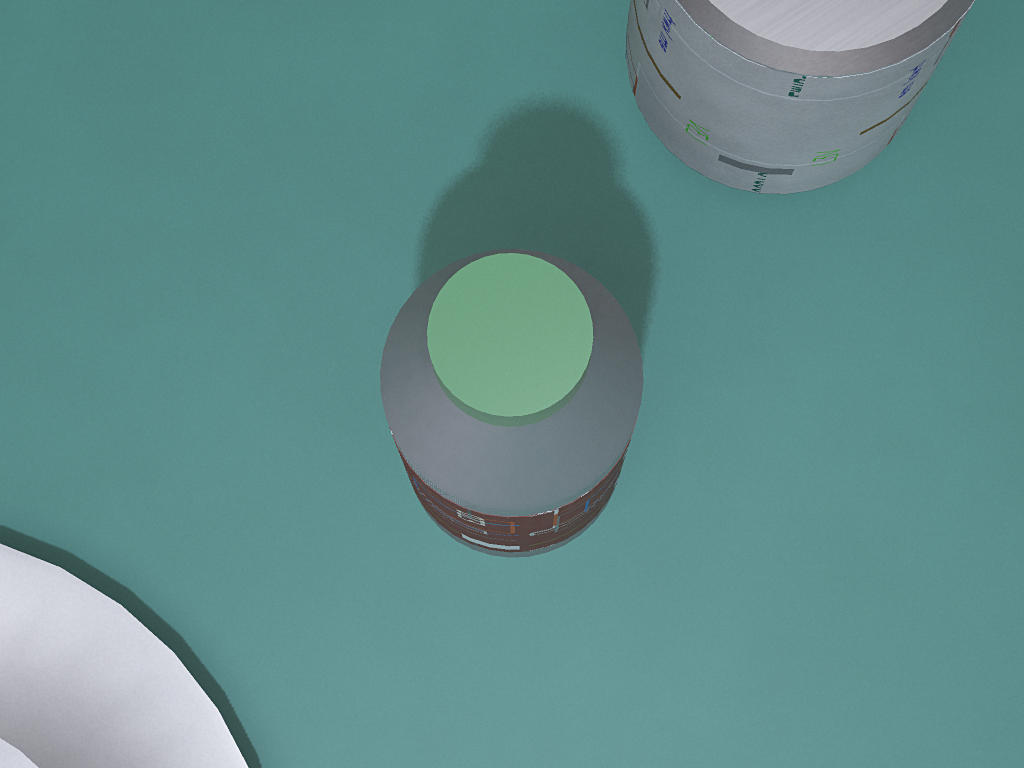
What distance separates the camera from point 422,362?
1.513ft

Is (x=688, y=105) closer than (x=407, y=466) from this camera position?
No

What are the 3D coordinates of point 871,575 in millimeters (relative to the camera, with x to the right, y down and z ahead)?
(87, 46, 585)

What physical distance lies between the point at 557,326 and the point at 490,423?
23 mm

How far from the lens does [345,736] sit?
0.579 metres

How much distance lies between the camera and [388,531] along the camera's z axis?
58.7 centimetres

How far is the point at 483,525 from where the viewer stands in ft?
1.697

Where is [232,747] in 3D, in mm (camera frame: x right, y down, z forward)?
(-65, 85, 565)

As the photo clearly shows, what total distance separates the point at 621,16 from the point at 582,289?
0.509ft

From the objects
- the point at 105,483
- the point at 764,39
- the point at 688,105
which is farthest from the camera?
the point at 105,483

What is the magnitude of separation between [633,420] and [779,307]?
125mm

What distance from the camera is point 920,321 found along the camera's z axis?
59.5cm

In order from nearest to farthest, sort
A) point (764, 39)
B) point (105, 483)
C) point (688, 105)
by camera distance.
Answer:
point (764, 39) < point (688, 105) < point (105, 483)

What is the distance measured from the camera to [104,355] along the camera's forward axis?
59.4cm

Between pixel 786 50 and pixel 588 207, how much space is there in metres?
0.116

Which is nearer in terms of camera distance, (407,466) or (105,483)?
(407,466)

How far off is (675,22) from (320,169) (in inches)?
4.91

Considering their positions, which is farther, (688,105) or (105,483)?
(105,483)

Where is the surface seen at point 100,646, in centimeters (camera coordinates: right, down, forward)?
(-9.7, 6.2, 57.0)

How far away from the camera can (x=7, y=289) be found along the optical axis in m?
0.597

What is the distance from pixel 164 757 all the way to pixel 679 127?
192mm

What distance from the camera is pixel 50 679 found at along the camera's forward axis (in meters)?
0.571

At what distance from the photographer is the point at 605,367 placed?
1.521 feet
